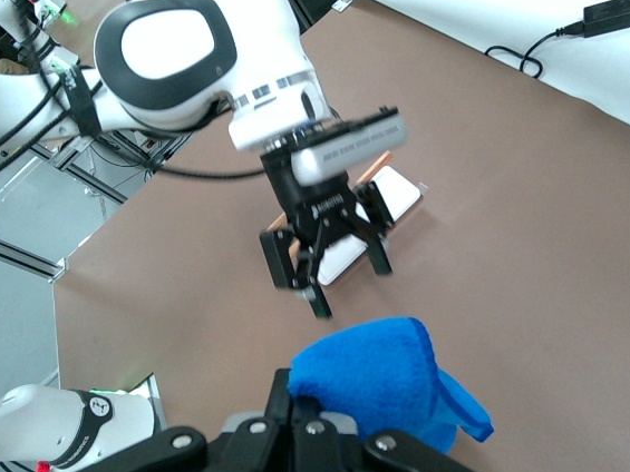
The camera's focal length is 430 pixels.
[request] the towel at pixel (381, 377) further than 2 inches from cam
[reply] Yes.
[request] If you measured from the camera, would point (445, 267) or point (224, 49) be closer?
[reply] Point (224, 49).
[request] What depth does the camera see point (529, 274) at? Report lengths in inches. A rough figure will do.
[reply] Approx. 24 inches.
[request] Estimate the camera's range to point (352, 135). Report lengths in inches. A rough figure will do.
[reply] Approx. 15 inches.
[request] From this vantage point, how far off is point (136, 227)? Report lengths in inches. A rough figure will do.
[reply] Approx. 47 inches.
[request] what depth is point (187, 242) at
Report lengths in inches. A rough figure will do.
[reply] Approx. 41 inches.
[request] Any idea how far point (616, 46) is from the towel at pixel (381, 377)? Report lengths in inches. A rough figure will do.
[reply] Approx. 32 inches.
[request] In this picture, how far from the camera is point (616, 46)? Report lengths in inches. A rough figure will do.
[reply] Approx. 27 inches.
